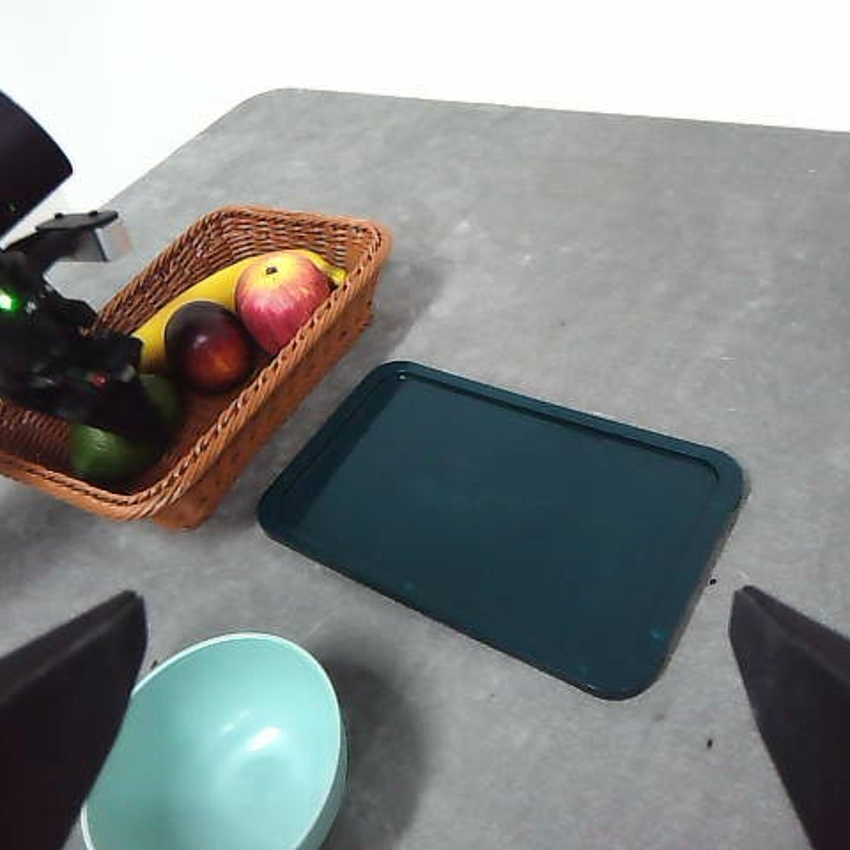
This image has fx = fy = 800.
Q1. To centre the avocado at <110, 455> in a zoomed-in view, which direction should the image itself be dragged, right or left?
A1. right

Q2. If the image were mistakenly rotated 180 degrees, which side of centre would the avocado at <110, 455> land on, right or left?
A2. right

